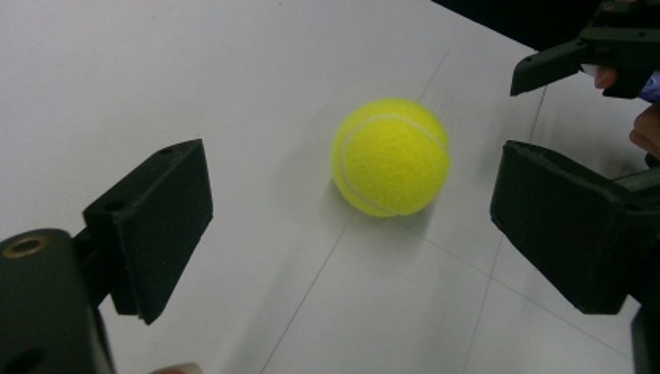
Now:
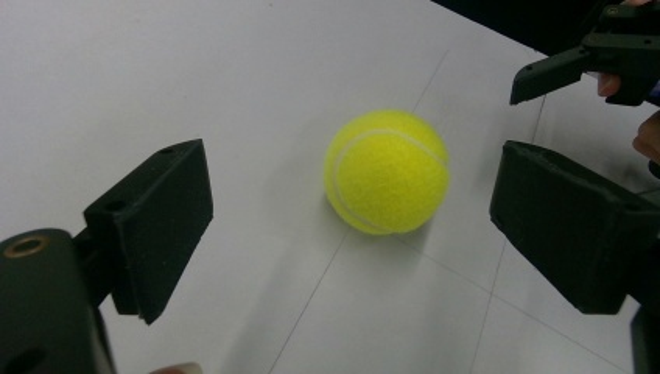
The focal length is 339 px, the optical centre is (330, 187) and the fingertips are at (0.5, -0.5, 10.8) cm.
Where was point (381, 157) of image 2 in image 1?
[386, 139]
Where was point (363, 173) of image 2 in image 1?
[368, 155]
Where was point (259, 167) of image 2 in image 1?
[266, 156]
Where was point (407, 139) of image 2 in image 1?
[410, 123]
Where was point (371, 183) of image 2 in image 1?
[376, 164]
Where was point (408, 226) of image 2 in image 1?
[411, 208]
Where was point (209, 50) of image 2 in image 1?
[217, 47]
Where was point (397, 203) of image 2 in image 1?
[401, 183]
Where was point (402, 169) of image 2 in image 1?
[405, 150]
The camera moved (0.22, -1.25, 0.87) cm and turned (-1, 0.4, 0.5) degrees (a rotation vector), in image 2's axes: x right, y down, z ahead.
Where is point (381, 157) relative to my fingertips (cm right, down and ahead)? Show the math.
Same point in image 1: (386, 139)
Lens distortion: small
Without the rotation = (386, 139) rotated by (1, -0.4, -0.5) degrees = (383, 133)
Disparity in y = 133 - 157 = -24 px
Pixels from centre = 133 - 187 = -54 px
Depth = (focal length * move down - pixels from centre * move ahead) / disparity = (339 * (-1.25) - (-54) * 0.87) / (-24) = (-423.75 - (-46.98)) / (-24) = -376.77 / (-24) = 15.7 cm
Right of the camera = (x - centre x) * depth / focal length = (381 - 330) * 15.7 / 339 = 2.4 cm
Down from the camera = (y - centre y) * depth / focal length = (157 - 187) * 15.7 / 339 = -1.4 cm
Offset = (right, down, depth) - fingertips = (2.4, -1.4, 15.7) - (0.5, -0.5, 10.8) = (1.9, -0.9, 4.9) cm
Is that point where the fingertips would close? no
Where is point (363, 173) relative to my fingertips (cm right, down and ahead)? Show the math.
Same point in image 1: (368, 155)
Lens distortion: small
Without the rotation = (368, 155) rotated by (1, -0.4, -0.5) degrees = (365, 149)
Disparity in y = 149 - 173 = -24 px
Pixels from centre = 149 - 187 = -38 px
Depth = (focal length * move down - pixels from centre * move ahead) / disparity = (339 * (-1.25) - (-38) * 0.87) / (-24) = (-423.75 - (-33.06)) / (-24) = -390.69 / (-24) = 16.3 cm
Right of the camera = (x - centre x) * depth / focal length = (363 - 330) * 16.3 / 339 = 1.6 cm
Down from the camera = (y - centre y) * depth / focal length = (173 - 187) * 16.3 / 339 = -0.7 cm
Offset = (right, down, depth) - fingertips = (1.6, -0.7, 16.3) - (0.5, -0.5, 10.8) = (1.1, -0.2, 5.5) cm
Is that point where the fingertips would close? no
